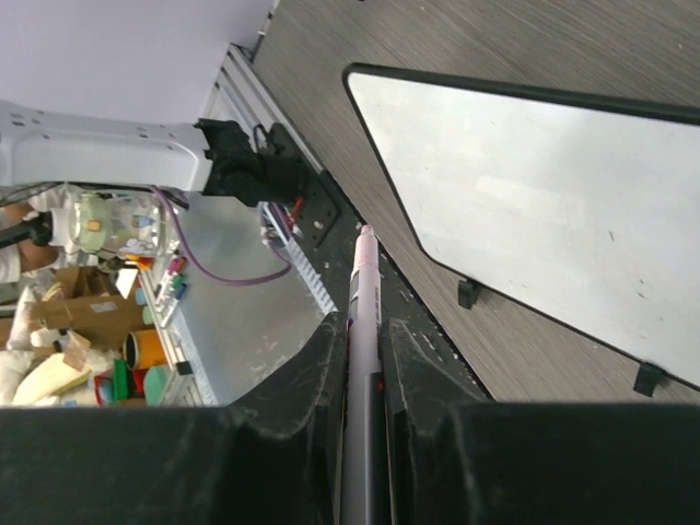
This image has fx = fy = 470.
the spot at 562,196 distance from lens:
25.1 cm
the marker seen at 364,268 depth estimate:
15.6 cm
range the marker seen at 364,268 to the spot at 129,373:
319.7 cm
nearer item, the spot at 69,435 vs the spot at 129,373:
the spot at 69,435
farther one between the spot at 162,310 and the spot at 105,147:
the spot at 162,310
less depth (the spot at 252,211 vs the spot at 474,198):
the spot at 474,198
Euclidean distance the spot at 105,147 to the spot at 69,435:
50.1 cm
